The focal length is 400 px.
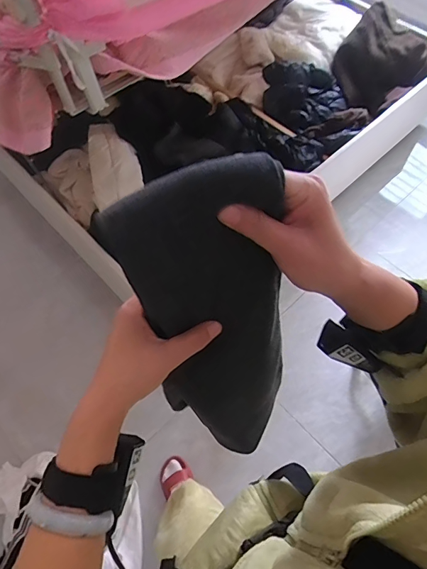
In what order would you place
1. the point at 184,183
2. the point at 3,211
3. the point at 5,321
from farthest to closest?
the point at 3,211
the point at 5,321
the point at 184,183

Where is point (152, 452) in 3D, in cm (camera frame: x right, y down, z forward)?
(-21.8, 59.6, 142.6)

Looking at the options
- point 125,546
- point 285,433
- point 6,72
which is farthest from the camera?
point 285,433

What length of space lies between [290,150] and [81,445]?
1442mm

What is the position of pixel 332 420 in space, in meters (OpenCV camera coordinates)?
(0.428, 0.490, 1.446)

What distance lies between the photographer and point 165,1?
68.6cm

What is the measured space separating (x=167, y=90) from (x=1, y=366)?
1457 millimetres

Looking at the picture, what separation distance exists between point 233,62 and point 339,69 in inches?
18.83

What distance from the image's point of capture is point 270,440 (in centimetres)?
142.8

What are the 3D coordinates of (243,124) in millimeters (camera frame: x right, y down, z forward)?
(122, -647, 1622)

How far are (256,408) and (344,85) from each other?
1.77 m

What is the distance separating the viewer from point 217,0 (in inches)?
30.29

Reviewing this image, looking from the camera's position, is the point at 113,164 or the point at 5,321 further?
the point at 5,321

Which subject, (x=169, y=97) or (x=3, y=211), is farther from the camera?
(x=3, y=211)

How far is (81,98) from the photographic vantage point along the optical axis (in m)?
0.68

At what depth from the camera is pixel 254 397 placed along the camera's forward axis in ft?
1.64

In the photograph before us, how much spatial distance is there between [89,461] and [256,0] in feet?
2.91

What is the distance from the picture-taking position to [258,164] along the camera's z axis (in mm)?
252

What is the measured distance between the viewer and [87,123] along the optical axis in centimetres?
165.1

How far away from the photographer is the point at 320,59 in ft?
5.89

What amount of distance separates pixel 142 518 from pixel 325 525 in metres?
1.18

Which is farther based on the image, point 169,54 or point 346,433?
point 346,433

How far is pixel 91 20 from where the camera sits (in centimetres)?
59.5
